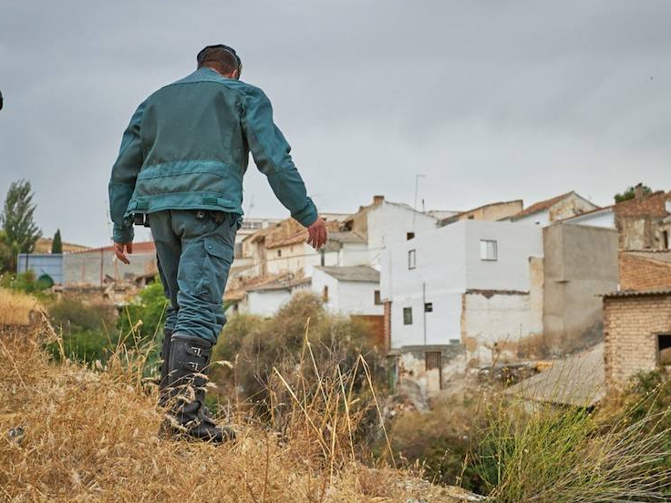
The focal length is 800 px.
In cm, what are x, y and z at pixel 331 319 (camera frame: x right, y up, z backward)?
(-19, -323, -3836)

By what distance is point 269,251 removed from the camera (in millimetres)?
58875

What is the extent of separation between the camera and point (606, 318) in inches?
992

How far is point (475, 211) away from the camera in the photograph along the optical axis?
55817mm

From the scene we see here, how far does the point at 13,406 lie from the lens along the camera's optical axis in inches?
141

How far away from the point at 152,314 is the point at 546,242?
21.3 metres

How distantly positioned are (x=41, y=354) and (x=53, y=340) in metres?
0.28

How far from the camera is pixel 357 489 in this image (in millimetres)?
2995

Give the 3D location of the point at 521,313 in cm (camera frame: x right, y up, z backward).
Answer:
(901, -302, -3894)

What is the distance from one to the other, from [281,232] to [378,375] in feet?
88.2

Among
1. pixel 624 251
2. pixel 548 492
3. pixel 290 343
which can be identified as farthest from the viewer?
pixel 290 343

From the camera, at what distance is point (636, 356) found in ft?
79.1

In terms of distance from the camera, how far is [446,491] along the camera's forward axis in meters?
3.39

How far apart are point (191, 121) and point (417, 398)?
101ft

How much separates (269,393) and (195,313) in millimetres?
554

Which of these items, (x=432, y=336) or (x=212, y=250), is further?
(x=432, y=336)

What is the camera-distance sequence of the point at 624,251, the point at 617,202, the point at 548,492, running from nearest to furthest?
the point at 548,492
the point at 624,251
the point at 617,202

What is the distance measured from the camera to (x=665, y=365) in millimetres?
23187

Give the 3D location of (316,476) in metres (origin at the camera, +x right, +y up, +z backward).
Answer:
(-0.07, -0.86, -3.11)

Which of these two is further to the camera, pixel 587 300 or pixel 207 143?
pixel 587 300

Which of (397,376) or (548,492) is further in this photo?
(397,376)

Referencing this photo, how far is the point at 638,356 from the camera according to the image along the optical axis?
78.8 ft

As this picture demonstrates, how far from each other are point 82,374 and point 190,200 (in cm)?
97
